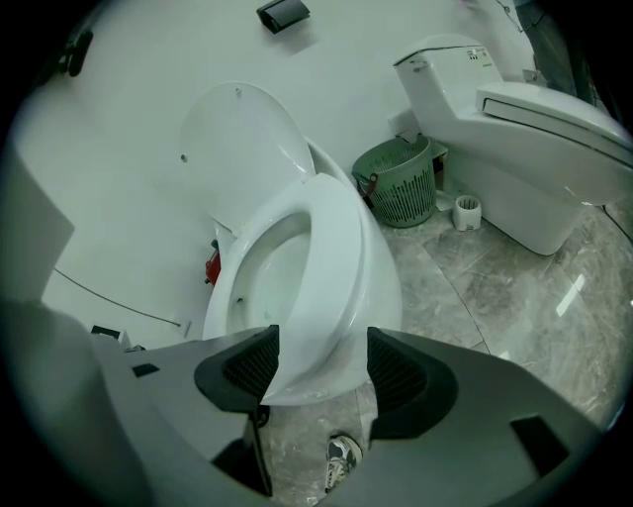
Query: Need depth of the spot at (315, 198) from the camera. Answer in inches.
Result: 10.6 in, roughly.
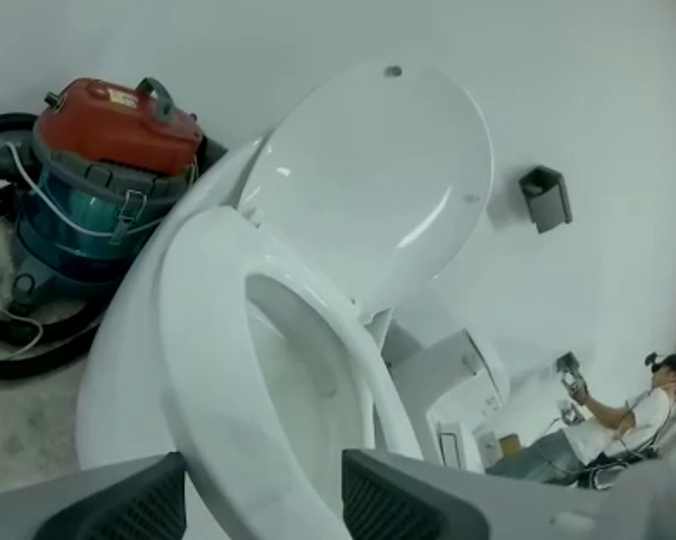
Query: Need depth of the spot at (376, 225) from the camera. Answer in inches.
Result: 18.1 in, roughly.
